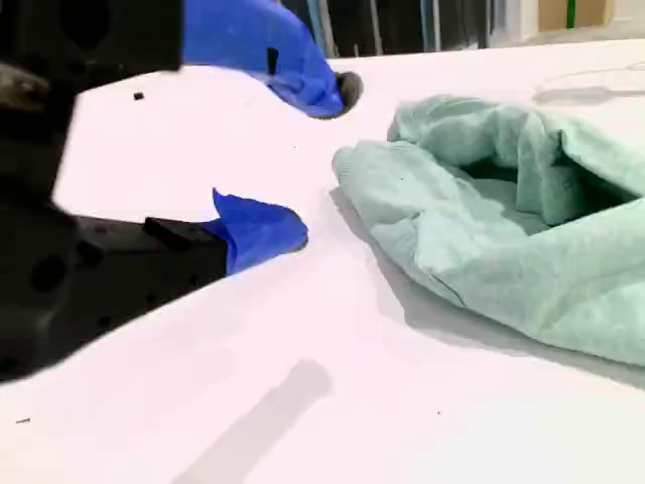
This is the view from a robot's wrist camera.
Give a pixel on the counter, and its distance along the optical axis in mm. (303,404), 125 mm
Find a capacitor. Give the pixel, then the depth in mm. I'd need a view that shows the capacitor, and this one doesn't.
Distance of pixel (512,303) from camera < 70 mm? no
